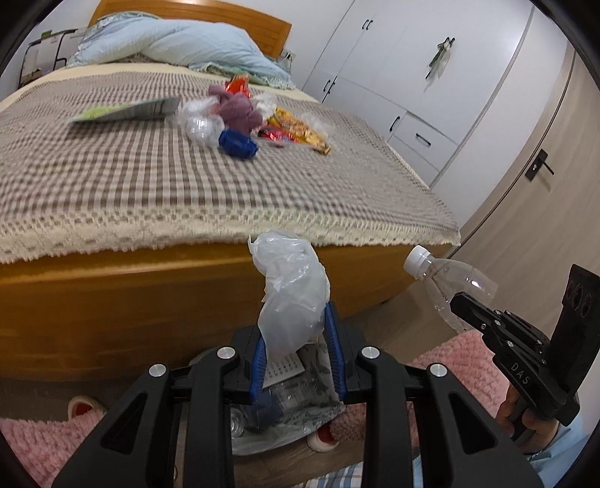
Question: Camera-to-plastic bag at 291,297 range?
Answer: About 0.095 m

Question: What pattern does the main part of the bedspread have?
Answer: Checkered

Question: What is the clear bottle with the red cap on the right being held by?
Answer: The bottle's cap is white, not red, and it is held by the other black gripper.

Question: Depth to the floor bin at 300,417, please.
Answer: About 0.378 m

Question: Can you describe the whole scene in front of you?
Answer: You are in a bedroom, facing a wooden bed with assorted wrappers and other items on its cover. Your gripper is holding a crumpled translucent plastic bag above a lined container of rubbish on the floor. To the right, a person's hand holds another black gripper near a clear bottle, with white cabinets and a door behind.

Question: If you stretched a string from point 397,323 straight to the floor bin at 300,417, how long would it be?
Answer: About 0.653 m

